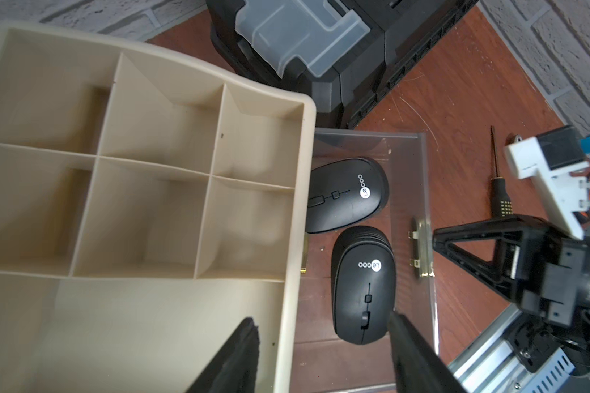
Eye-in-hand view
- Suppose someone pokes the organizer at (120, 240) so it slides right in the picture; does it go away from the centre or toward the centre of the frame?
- toward the centre
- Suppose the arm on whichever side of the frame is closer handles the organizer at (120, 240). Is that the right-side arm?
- no
